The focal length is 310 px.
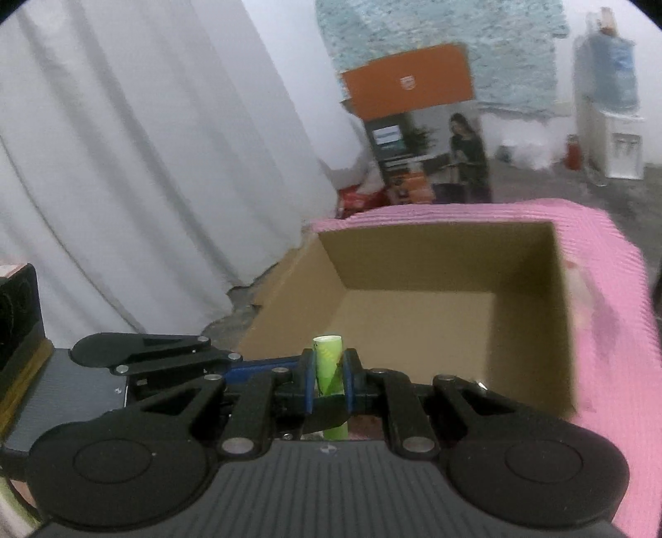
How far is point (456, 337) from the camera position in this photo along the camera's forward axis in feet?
1.106

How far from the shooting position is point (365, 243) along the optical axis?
0.392 meters

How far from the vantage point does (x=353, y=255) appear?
1.359 feet

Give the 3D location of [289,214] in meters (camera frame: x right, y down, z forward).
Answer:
(-0.197, -0.348, 1.536)

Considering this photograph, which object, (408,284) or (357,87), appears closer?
(408,284)

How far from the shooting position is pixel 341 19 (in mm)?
1228

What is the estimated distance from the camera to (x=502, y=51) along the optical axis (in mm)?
1022

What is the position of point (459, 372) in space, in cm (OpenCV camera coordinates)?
(14.2, 9.7, 30.5)

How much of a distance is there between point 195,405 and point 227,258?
1337mm

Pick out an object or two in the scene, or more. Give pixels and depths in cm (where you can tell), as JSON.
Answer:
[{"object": "open brown cardboard box", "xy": [435, 265], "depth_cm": 36.9}, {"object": "green tube", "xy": [327, 356], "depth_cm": 13.6}, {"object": "white curtain", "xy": [124, 166], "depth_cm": 89.6}, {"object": "pink checked tablecloth", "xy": [612, 373]}]

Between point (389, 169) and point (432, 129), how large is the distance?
24.2cm

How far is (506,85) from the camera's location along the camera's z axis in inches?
45.05

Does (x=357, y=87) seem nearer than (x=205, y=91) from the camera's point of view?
Yes

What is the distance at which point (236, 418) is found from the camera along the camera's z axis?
0.218ft

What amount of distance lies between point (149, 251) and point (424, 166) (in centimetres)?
110.1

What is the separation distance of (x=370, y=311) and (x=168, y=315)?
3.272ft

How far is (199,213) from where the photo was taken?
1182 mm

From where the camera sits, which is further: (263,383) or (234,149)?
(234,149)
